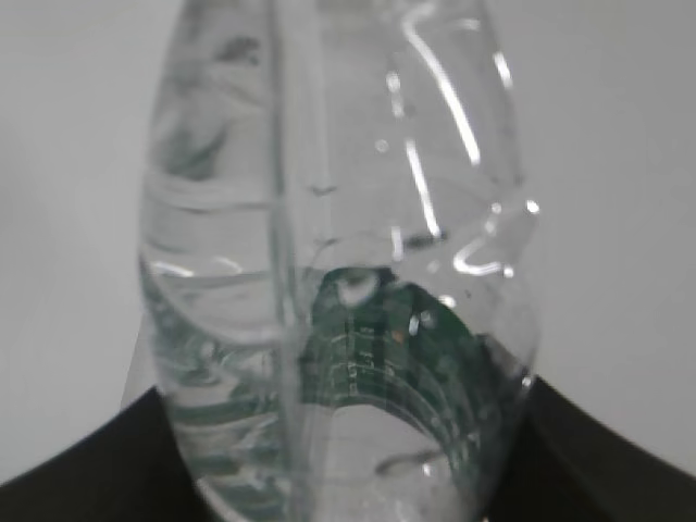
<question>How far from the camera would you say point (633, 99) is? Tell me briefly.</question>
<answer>8.4 inches from the camera.</answer>
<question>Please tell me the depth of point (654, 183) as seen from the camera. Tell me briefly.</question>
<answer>Looks like 8.4 inches.</answer>
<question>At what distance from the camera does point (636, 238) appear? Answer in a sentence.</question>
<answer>That's 8.5 inches.</answer>
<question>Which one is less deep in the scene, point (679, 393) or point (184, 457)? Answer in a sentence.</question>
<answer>Point (184, 457) is closer.</answer>
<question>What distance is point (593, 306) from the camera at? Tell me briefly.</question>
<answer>Maybe 8.9 inches.</answer>
